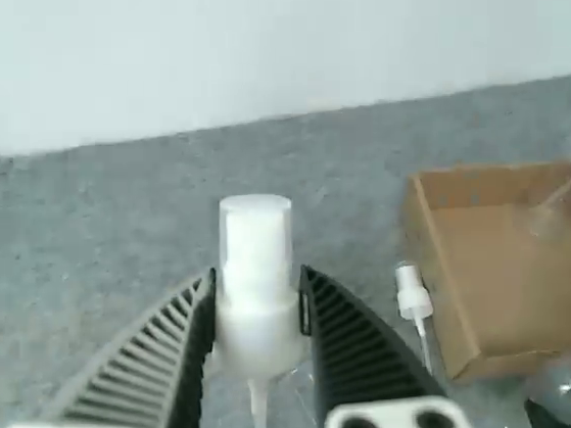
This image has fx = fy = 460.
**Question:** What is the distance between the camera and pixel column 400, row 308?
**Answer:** 35.2 cm.

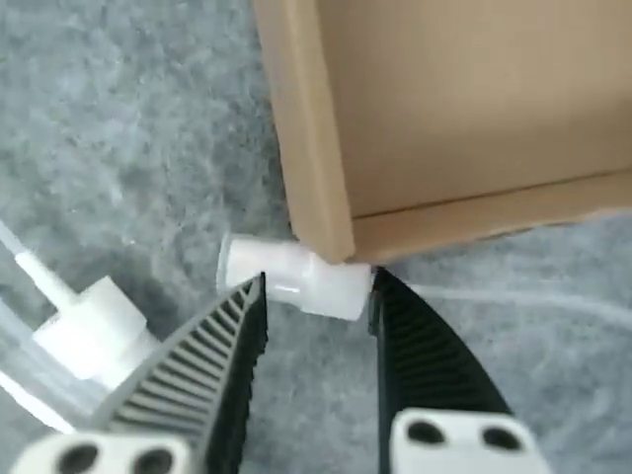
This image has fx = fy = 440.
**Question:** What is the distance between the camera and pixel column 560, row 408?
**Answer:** 16.0 cm.

